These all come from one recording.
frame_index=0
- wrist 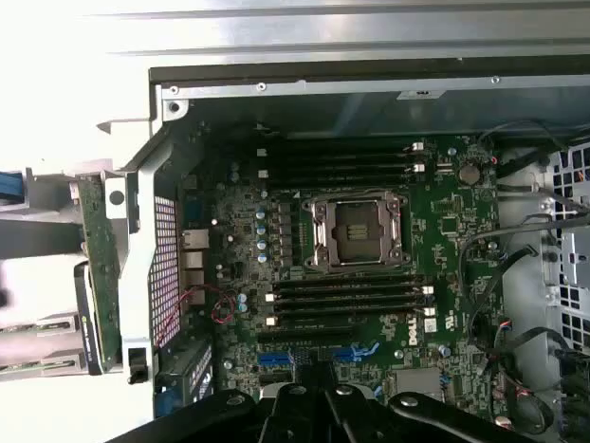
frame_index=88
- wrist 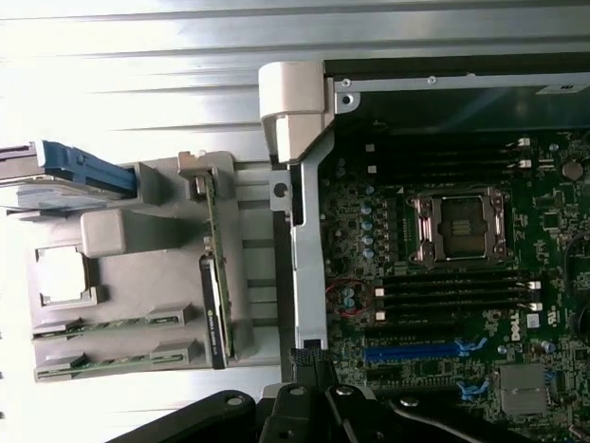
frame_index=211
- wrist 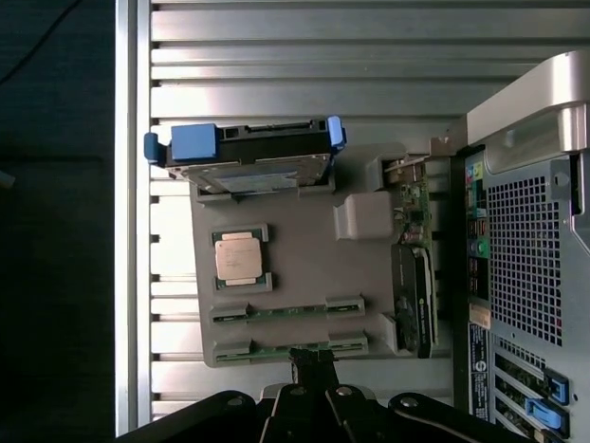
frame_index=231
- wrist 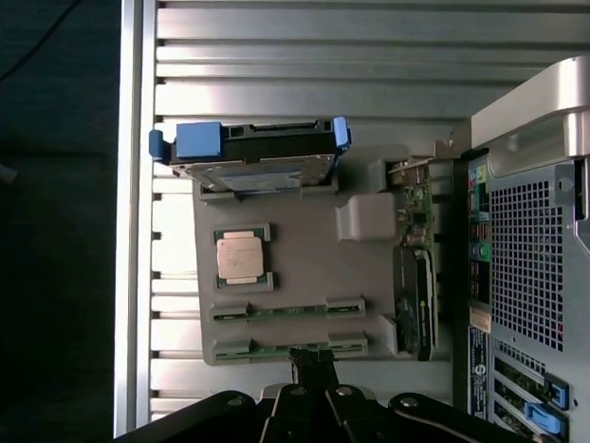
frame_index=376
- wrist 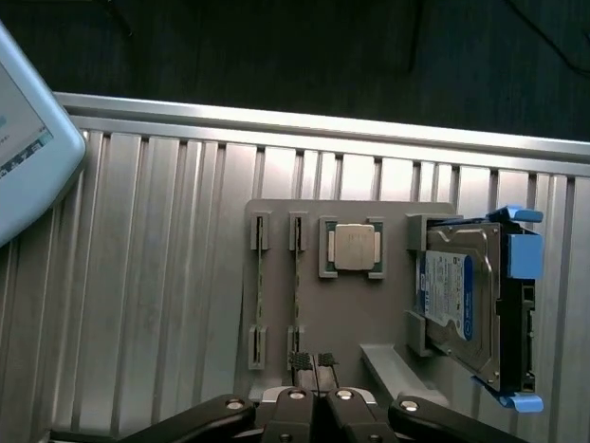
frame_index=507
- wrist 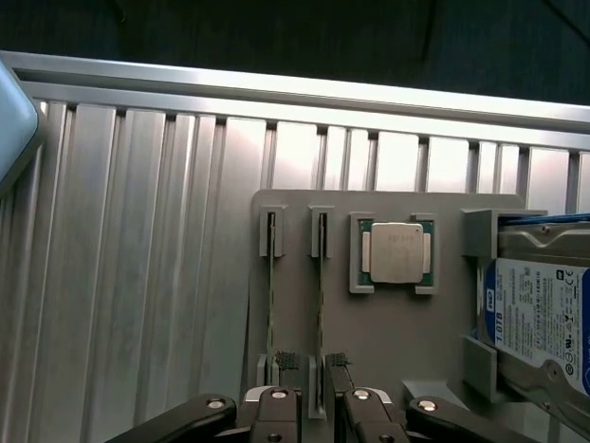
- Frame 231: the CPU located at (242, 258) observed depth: 35 cm
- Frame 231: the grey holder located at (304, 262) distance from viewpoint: 37 cm
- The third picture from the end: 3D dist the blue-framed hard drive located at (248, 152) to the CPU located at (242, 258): 15 cm
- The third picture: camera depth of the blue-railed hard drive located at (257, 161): 22 cm
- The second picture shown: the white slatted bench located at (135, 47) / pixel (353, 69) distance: 28 cm
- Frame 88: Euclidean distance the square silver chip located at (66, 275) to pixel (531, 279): 44 cm
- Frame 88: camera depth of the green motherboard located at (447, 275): 36 cm
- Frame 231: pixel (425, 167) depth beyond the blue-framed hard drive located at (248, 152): 7 cm
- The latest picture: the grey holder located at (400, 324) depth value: 28 cm
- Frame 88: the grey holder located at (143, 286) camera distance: 37 cm
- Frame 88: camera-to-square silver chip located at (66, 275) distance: 35 cm
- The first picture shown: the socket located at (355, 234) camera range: 36 cm
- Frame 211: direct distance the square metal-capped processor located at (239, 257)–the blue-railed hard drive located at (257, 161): 15 cm
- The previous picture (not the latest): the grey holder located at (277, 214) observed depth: 37 cm
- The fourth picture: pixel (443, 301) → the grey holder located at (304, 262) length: 15 cm
